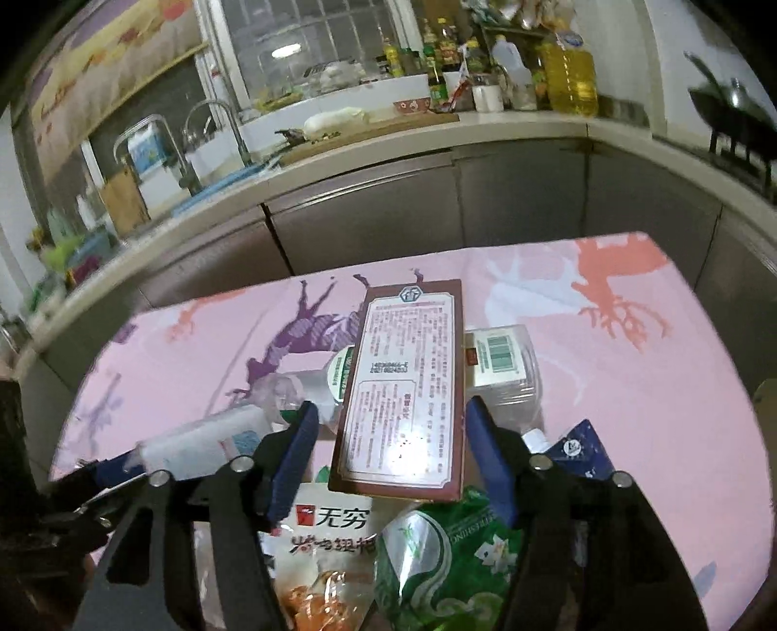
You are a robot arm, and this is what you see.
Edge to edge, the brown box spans 56 mm.
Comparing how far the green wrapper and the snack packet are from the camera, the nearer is the green wrapper.
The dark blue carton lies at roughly 121 mm from the camera.
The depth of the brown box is 133 mm.
